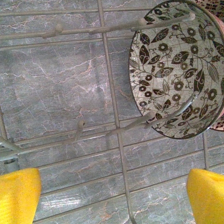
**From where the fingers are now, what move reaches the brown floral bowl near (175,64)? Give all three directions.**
6.8 centimeters right, 2.2 centimeters up and 14.1 centimeters forward, gripper frame.

